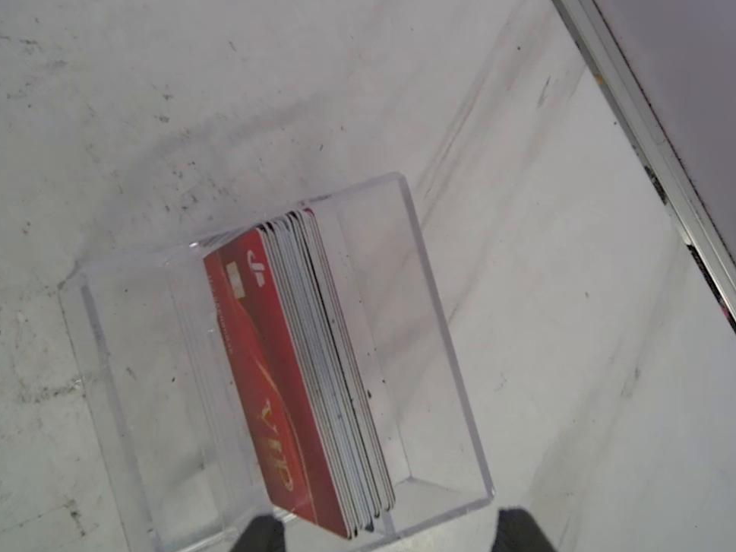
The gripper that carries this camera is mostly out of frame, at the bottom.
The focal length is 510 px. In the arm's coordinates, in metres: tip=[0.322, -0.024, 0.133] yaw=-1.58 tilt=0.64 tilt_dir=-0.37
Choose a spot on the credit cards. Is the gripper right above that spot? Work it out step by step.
Credit cards: pixel (336, 375)
Where the gripper would land: (342, 468)
Error right in the image ≈ -0.002 m
Error up in the image ≈ 0.024 m
Image right, in the arm's axes = (cos(yaw), sin(yaw)) = (cos(-1.58), sin(-1.58)) = (-0.009, -1.000)
Image up, in the arm's axes = (-sin(yaw), cos(yaw)) = (1.000, -0.009)
Move = error right × image right + error up × image up = -0.002 × (-0.009, -1.000) + 0.024 × (1.000, -0.009) = (0.024, 0.002) m
New position = tip + move = (0.322, -0.024) + (0.024, 0.002) = (0.346, -0.022) m
Distance to move = √(0.024² + 0.002²) = 0.024 m
Lined up (within 0.02 m)? 0.024 ≥ 0.02, so no
